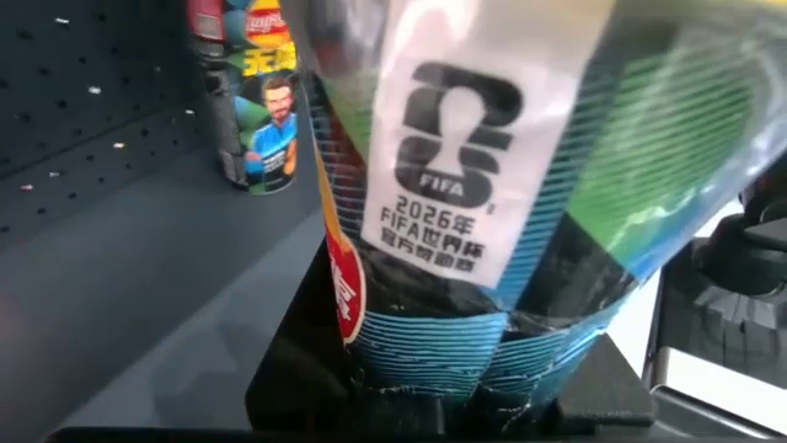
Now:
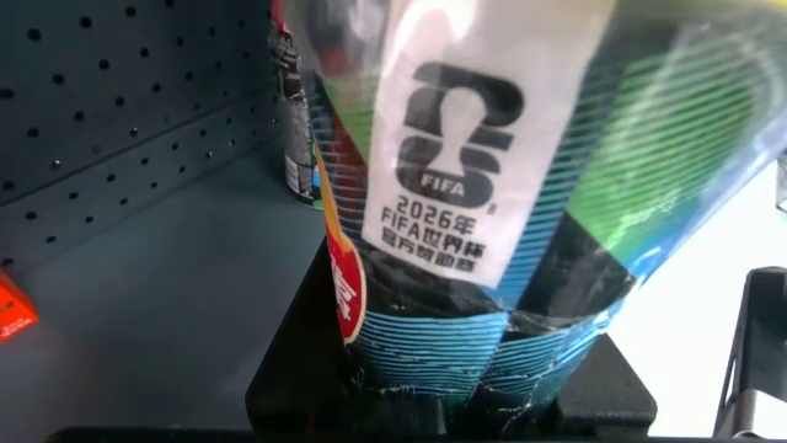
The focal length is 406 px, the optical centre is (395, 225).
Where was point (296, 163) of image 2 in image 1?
[230, 153]
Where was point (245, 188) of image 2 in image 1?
[188, 181]
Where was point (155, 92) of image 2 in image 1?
[95, 95]
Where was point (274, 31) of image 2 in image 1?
[190, 36]
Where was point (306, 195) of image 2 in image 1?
[242, 182]
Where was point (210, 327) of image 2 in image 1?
[154, 296]
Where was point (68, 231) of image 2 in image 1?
[21, 222]
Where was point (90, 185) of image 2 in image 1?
[39, 180]
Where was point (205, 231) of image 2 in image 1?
[151, 218]
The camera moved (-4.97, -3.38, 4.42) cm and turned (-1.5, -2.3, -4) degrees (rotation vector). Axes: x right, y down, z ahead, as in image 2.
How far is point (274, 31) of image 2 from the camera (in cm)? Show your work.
In image 1: (190, 36)
Lens distortion: small
Corrected for the turn = (190, 36) rotated by (1.5, 2.3, 4) degrees = (221, 13)
Parallax in x = 221 - 274 = -53 px
Pixels from centre = 221 - 395 = -174 px
Depth = (focal length * move right - pixels from centre * move ahead) / parallax = (406 * (-4.97) - (-174) * 4.42) / (-53) = (-2017.82 - (-769.08)) / (-53) = -1248.74 / (-53) = 23.6 cm
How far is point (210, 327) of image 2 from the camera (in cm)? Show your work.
In image 1: (154, 296)
Lens distortion: small
Corrected for the turn = (154, 296) rotated by (1.5, 2.3, 4) degrees = (173, 268)
Parallax in y = 268 - 327 = -59 px
Pixels from centre = 268 - 225 = 43 px
Depth = (focal length * move down - pixels from centre * move ahead) / parallax = (406 * (-3.38) - 43 * 4.42) / (-59) = (-1372.28 - 190.06) / (-59) = -1562.34 / (-59) = 26.5 cm
